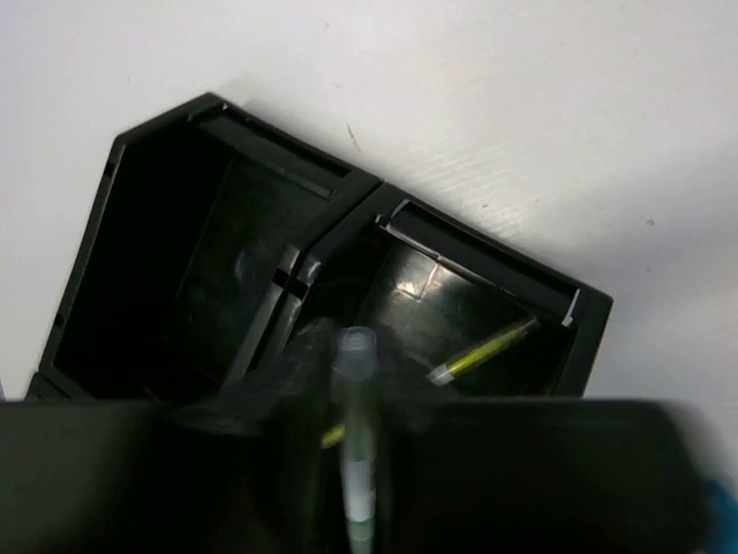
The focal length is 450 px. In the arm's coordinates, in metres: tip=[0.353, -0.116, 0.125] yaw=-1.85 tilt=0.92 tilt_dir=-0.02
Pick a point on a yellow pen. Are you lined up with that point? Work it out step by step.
Yellow pen: at (484, 352)
Where the gripper would land, going straight down: (422, 309)
Gap right in the picture ≈ 0.034 m
Gap up in the picture ≈ -0.021 m
Picture right, in the arm's axes = (cos(yaw), sin(yaw)) = (cos(-1.85), sin(-1.85)) = (-0.276, -0.961)
Picture up, in the arm's axes = (-sin(yaw), cos(yaw)) = (0.961, -0.276)
Move = gap right · picture right + gap up · picture up = 0.034 · (-0.276, -0.961) + (-0.021) · (0.961, -0.276) = (-0.030, -0.027) m
New position = tip + move = (0.353, -0.116) + (-0.030, -0.027) = (0.323, -0.143) m
Distance to move = √((-0.030)² + (-0.027)²) = 0.040 m
Lined up (within 0.02 m)? 0.040 ≥ 0.02, so no
